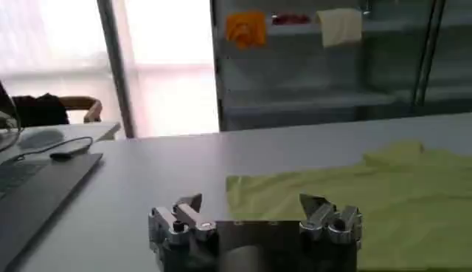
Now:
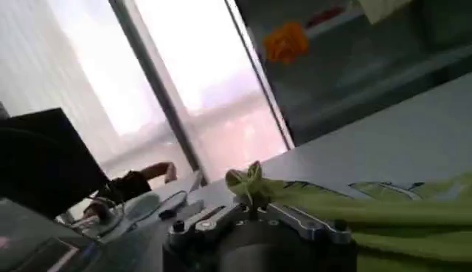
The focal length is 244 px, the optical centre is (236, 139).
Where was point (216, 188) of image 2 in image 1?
[122, 146]
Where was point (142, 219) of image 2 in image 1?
[33, 153]
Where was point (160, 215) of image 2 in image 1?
[51, 155]
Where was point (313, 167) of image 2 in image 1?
[209, 156]
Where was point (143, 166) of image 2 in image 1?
[66, 93]
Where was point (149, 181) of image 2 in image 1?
[68, 112]
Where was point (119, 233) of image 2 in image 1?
[2, 159]
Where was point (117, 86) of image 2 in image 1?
out of view
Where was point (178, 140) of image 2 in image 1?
[115, 80]
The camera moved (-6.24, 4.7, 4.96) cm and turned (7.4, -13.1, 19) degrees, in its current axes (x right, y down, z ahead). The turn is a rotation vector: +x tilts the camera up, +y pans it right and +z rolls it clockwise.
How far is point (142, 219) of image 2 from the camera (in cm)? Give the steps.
In image 1: (33, 153)
Lens distortion: small
Corrected for the turn = (33, 153) rotated by (-7.4, 13.1, -19) degrees = (126, 231)
Shift in x = 126 − 142 = -16 px
Pixels from centre = 126 − 236 = -110 px
Depth = (focal length × move right − pixels from centre × move ahead) ÷ shift = (244 × (-6.24) − (-110) × 4.96) ÷ (-16) = (-1522.56 − (-545.6)) ÷ (-16) = -976.96 ÷ (-16) = 61.1 cm
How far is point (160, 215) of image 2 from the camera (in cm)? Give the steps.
In image 1: (51, 155)
Lens distortion: small
Corrected for the turn = (51, 155) rotated by (-7.4, 13.1, -19) degrees = (140, 228)
Shift in x = 140 − 160 = -20 px
Pixels from centre = 140 − 236 = -96 px
Depth = (focal length × move right − pixels from centre × move ahead) ÷ shift = (244 × (-6.24) − (-96) × 4.96) ÷ (-20) = (-1522.56 − (-476.16)) ÷ (-20) = -1046.4 ÷ (-20) = 52.3 cm
